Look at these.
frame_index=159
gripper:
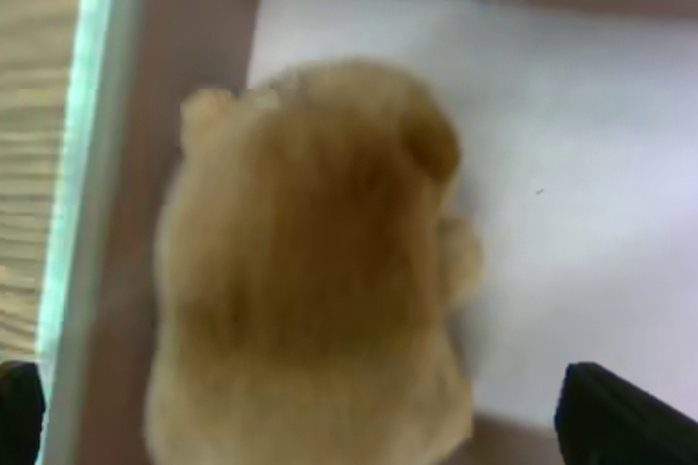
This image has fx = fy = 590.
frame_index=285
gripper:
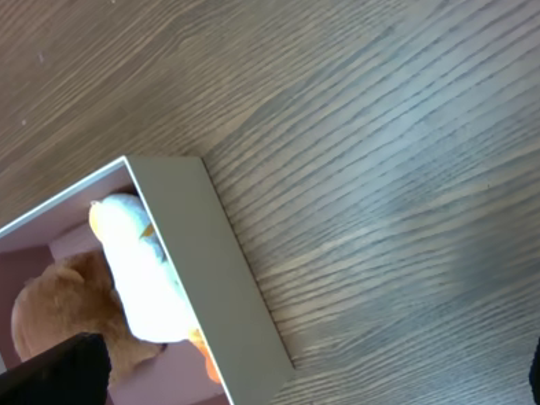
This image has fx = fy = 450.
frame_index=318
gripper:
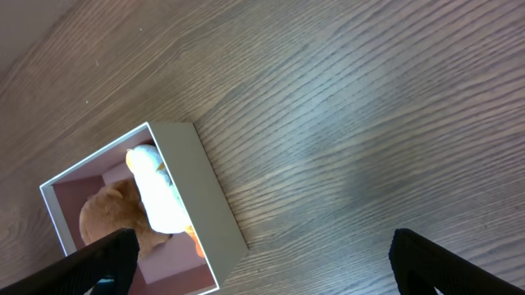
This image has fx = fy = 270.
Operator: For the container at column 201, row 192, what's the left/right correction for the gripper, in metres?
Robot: Left: 0.071 m.
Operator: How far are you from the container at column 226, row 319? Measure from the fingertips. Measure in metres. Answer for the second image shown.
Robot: About 0.221 m.
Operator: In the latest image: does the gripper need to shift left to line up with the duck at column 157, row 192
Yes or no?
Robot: Yes.
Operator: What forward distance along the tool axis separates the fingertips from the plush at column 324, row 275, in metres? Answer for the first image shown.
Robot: About 0.031 m.
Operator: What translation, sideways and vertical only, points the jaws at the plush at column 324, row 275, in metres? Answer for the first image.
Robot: Right: 0.007 m, then up: 0.003 m.
